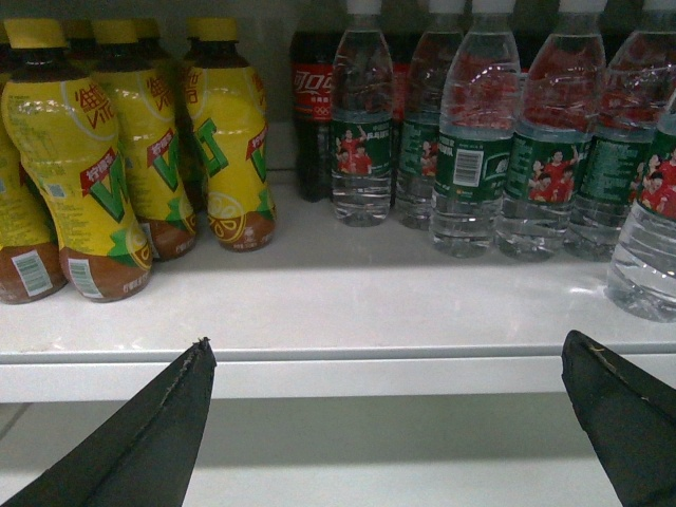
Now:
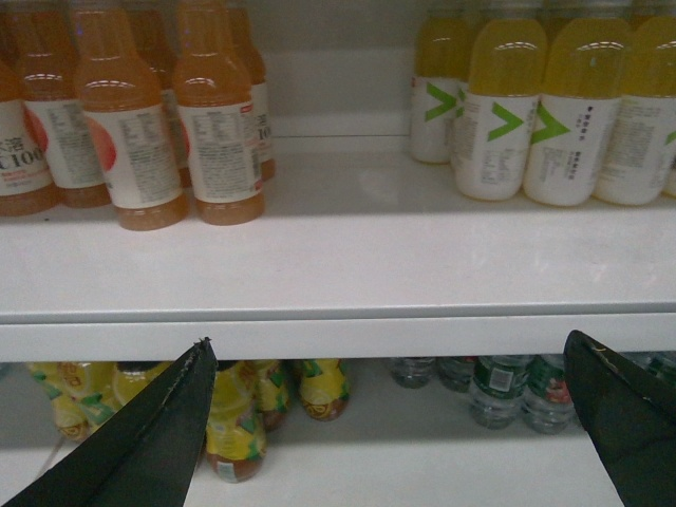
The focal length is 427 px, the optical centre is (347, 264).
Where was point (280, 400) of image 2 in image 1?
[177, 212]
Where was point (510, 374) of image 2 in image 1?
[480, 158]
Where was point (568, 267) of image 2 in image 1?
out of view
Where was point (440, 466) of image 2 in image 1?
[388, 290]
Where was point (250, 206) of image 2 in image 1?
out of view
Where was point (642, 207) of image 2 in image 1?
out of view
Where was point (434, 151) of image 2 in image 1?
out of view
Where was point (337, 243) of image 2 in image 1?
out of view
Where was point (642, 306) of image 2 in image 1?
out of view
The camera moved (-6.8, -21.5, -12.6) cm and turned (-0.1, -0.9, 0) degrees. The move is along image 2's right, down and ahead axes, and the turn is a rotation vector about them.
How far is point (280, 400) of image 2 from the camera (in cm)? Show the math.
Match in image 1: (177, 212)
Lens distortion: small
Without the rotation = (177, 212) rotated by (0.1, 0.9, 0) degrees = (185, 212)
Parallax in y = 212 - 400 = -188 px
Pixels from centre = 212 - 264 = -52 px
Depth = (focal length · move down - pixels from centre · move ahead) / parallax = (427 · (-21.5) - (-52) · (-12.6)) / (-188) = (-9180.5 - 655.2) / (-188) = -9835.7 / (-188) = 52.3 cm
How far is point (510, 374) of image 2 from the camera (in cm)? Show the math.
Match in image 1: (480, 158)
Lens distortion: small
Without the rotation = (480, 158) rotated by (0.1, 0.9, 0) degrees = (487, 157)
Parallax in y = 157 - 374 = -217 px
Pixels from centre = 157 - 264 = -107 px
Depth = (focal length · move down - pixels from centre · move ahead) / parallax = (427 · (-21.5) - (-107) · (-12.6)) / (-217) = (-9180.5 - 1348.2) / (-217) = -10528.7 / (-217) = 48.5 cm
